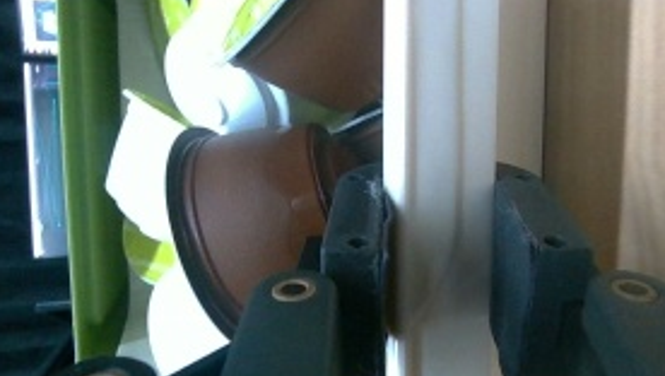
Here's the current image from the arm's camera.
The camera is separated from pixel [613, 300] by 6.5 cm.
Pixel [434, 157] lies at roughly 8.6 cm from the camera.
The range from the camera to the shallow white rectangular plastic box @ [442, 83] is 8.5 cm.
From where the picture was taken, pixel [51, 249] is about 162.5 cm away.
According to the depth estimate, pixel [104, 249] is 18.4 cm from the camera.
